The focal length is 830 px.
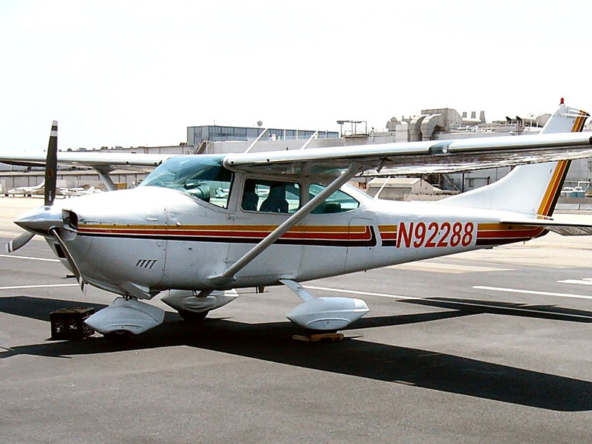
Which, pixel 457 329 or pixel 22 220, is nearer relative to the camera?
pixel 22 220

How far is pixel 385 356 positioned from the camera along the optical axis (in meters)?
10.2

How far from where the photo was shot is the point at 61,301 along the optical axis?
1492cm

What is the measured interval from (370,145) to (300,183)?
5.90ft

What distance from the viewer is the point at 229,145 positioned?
62.7 m

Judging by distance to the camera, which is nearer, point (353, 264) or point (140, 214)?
point (140, 214)

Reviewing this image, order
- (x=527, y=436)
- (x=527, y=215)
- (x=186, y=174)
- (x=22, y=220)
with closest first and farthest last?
(x=527, y=436) < (x=22, y=220) < (x=186, y=174) < (x=527, y=215)

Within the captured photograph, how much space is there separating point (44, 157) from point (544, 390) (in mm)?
10450

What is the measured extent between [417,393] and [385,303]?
701 cm

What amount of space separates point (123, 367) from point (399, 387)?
3.11 m

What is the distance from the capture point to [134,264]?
10.5 meters

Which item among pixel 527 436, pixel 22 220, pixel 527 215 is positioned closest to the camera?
pixel 527 436

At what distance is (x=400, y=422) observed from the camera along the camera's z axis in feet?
23.2

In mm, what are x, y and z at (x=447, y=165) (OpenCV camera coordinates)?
(2064, -764, 11258)

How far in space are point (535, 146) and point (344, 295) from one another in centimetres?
789

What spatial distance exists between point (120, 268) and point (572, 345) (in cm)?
594

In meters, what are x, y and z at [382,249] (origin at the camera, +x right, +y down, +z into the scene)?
(1.31, 0.41, 12.60)

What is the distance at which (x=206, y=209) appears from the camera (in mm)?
11072

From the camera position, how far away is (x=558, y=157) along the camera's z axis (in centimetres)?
950

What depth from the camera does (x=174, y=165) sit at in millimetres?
11554

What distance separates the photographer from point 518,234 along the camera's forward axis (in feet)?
46.1

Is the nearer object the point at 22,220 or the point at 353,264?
the point at 22,220

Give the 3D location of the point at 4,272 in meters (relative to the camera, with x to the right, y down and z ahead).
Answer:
(-6.93, 1.19, 19.96)
